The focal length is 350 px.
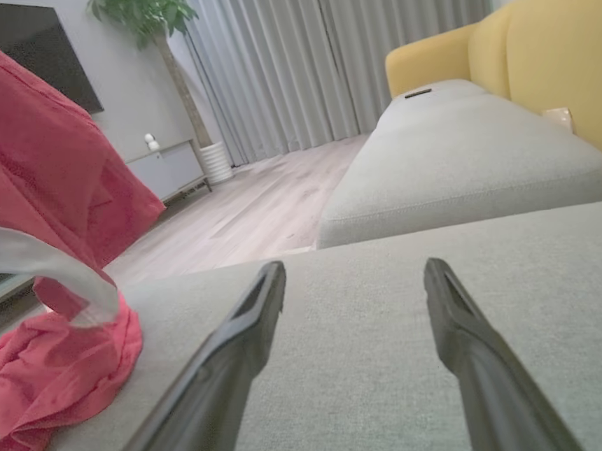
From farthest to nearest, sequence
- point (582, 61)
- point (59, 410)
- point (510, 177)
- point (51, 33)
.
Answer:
point (51, 33) → point (582, 61) → point (510, 177) → point (59, 410)

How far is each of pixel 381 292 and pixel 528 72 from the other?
3.717ft

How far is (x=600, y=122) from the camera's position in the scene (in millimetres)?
589

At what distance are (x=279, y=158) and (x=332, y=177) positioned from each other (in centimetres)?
166.6

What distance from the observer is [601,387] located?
157mm

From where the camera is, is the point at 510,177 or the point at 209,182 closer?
the point at 510,177

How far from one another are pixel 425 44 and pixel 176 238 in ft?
7.367

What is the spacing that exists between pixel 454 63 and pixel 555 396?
2.807 m

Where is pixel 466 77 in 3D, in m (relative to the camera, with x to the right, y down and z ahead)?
(1.217, -1.100, 2.447)

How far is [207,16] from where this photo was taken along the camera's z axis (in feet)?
12.521

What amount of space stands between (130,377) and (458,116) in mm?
1066

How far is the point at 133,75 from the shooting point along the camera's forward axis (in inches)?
127.84

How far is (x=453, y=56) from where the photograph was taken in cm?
243.1

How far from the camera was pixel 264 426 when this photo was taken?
0.222m

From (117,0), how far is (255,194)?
1963mm

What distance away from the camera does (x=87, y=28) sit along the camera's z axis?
2901 millimetres

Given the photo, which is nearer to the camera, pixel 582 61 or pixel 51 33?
pixel 582 61

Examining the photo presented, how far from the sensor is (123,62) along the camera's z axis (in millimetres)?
3173

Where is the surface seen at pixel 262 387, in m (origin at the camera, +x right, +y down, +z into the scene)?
(-0.028, 0.119, 0.254)

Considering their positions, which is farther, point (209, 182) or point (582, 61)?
point (209, 182)

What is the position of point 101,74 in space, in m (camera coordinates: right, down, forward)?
(-1.543, -1.178, 2.947)

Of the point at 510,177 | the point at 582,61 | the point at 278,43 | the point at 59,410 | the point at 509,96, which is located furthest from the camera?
the point at 278,43

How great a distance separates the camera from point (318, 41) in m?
3.562
